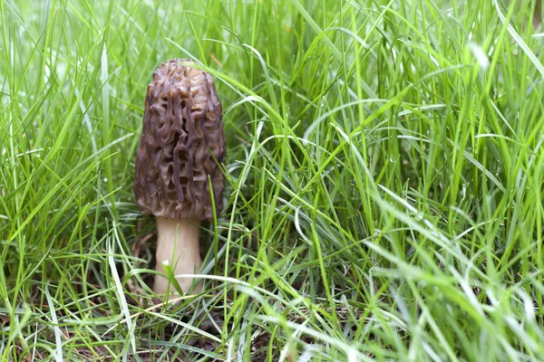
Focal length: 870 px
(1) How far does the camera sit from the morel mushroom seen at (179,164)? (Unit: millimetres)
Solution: 321 millimetres.
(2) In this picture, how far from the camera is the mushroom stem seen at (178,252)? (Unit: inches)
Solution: 13 inches.
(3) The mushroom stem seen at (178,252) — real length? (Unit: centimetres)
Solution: 3 centimetres.
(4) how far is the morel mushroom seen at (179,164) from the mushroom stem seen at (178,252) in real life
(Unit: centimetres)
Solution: 4 centimetres.
